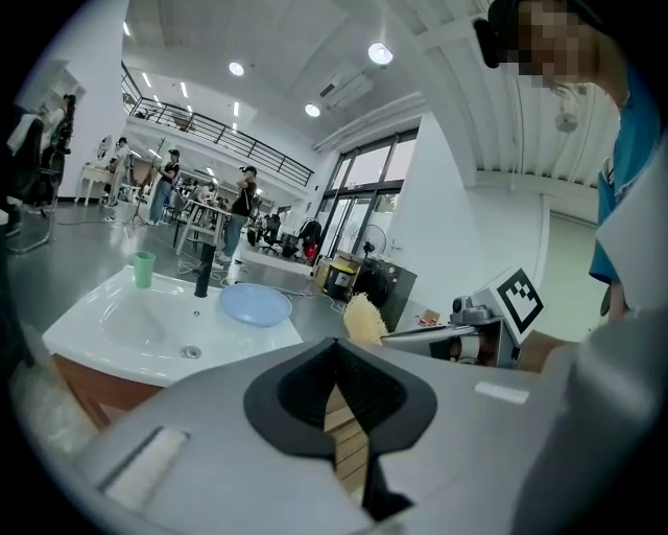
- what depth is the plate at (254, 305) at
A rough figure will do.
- Depth: 52 centimetres.
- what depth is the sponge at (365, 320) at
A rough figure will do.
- Depth: 16 centimetres.
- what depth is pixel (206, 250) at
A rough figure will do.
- Depth: 40 centimetres.
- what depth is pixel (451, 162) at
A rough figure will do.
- Depth: 201 centimetres.
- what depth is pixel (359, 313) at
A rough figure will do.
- Depth: 16 centimetres.
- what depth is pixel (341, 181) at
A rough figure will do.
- Depth: 489 centimetres.
